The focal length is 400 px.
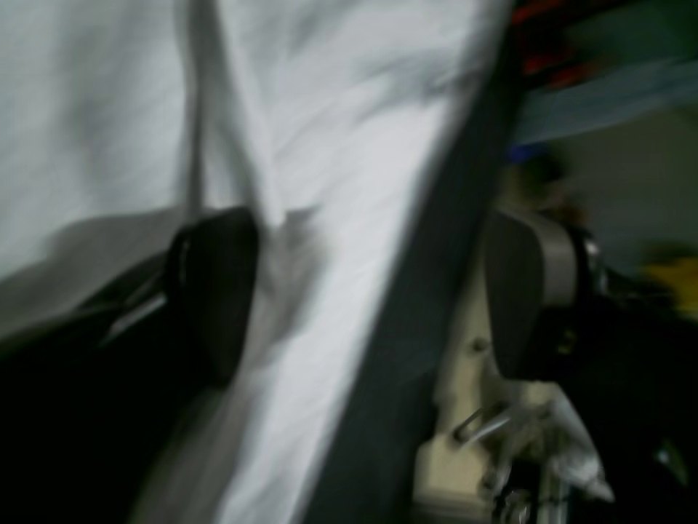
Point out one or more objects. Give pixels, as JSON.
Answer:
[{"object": "pale fabric", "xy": [89, 131]}]

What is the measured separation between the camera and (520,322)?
0.256 feet

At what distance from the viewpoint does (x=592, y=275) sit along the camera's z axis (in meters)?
0.068

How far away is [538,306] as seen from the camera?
0.071m

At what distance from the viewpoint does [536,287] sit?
7.2 centimetres
